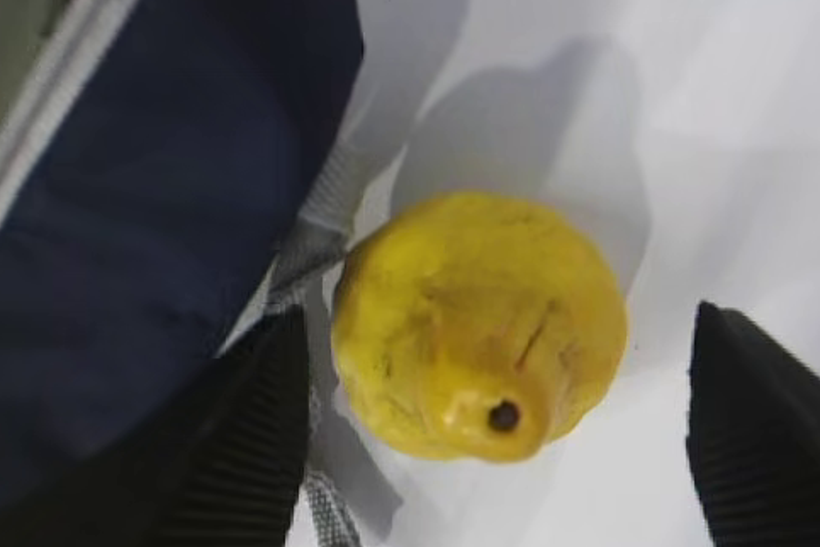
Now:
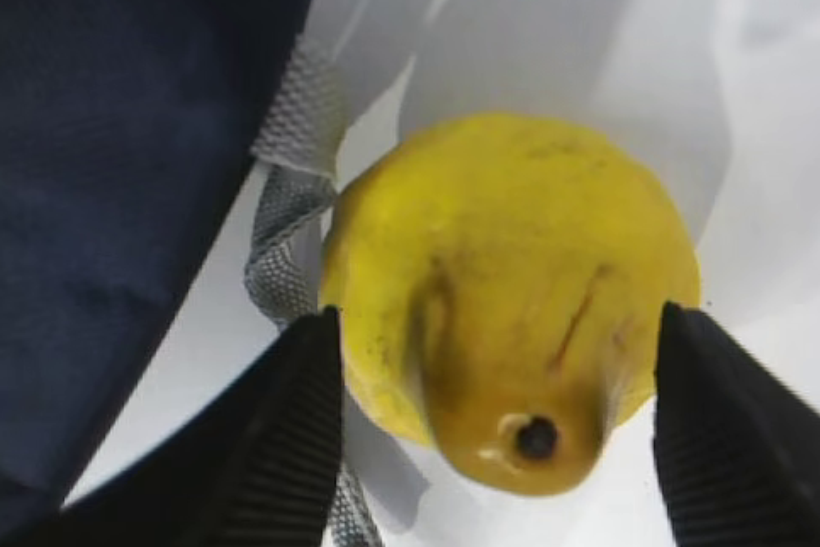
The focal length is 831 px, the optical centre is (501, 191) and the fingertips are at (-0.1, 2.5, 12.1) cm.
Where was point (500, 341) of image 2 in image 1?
[477, 350]
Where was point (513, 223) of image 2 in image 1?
[487, 270]
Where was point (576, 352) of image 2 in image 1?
[533, 361]
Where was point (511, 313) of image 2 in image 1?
[485, 331]
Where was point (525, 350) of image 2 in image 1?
[496, 357]
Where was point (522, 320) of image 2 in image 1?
[493, 336]
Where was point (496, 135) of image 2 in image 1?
[474, 207]
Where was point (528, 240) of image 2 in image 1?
[498, 282]
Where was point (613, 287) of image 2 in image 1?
[560, 320]
